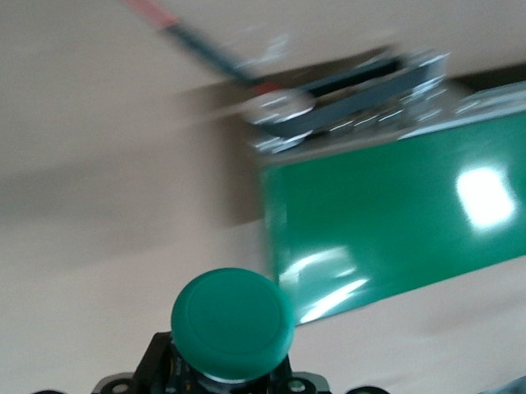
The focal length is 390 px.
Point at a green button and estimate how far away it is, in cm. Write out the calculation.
Location: (233, 317)
Endpoints: (171, 324), (293, 324)
Size in pixels = 293 − 171 = 122 px
Actual size ≈ 3.7 cm
Depth = focal length × actual size / size in pixels = 390 × 3.7 / 122 = 11.8 cm
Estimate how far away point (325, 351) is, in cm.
48.4
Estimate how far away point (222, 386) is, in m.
0.125
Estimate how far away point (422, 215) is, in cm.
25.5
